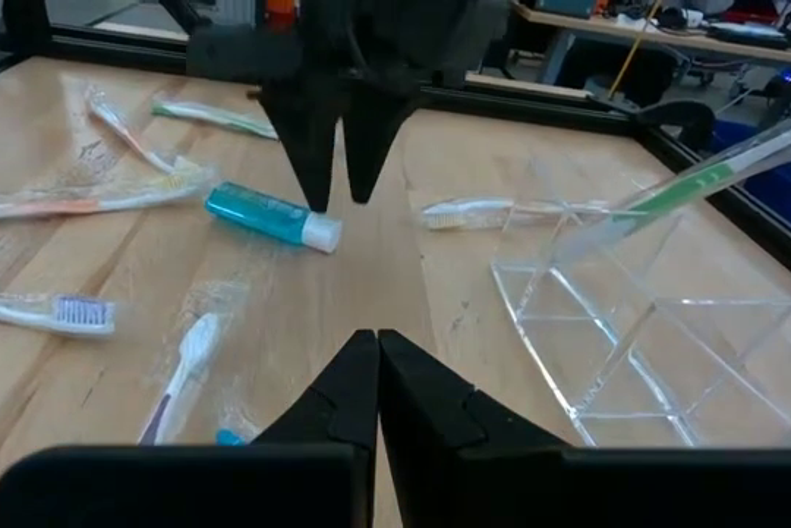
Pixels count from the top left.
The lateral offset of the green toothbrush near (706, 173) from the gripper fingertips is 6.7 inches to the right.
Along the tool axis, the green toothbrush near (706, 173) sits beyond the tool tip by 5.1 inches.
